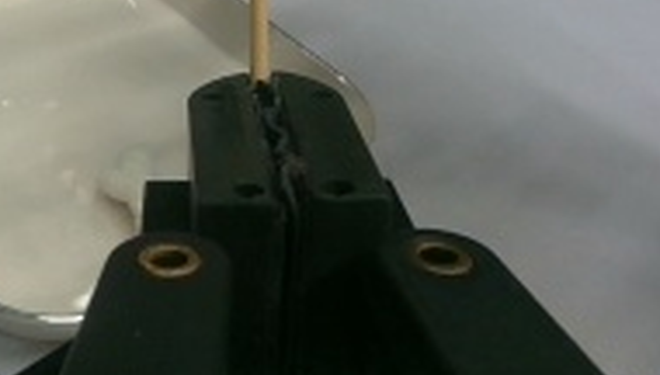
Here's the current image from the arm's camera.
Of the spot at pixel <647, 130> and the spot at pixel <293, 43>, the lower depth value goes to the spot at pixel <293, 43>.
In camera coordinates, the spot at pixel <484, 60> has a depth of 345 millimetres.
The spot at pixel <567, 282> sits 261 millimetres from the camera.
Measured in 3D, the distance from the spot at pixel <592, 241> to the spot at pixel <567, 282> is 27 millimetres.
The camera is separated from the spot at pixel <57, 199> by 202 millimetres.
